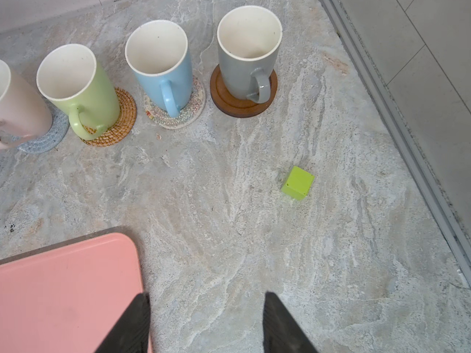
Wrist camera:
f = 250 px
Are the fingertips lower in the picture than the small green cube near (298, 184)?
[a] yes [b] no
[a] yes
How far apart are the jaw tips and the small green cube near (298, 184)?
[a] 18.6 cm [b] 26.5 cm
[b] 26.5 cm
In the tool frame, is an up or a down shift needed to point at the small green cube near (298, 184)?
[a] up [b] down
[b] down
